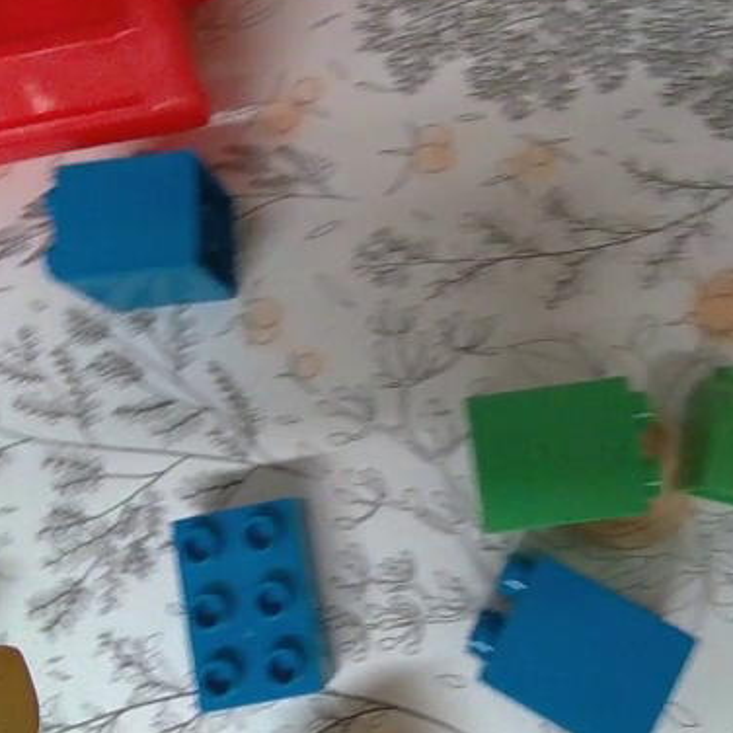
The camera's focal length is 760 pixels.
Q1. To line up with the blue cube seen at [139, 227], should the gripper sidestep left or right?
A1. Left.

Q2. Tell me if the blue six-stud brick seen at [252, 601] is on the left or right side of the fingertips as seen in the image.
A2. Left.

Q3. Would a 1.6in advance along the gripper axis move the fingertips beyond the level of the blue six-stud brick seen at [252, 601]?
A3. No.

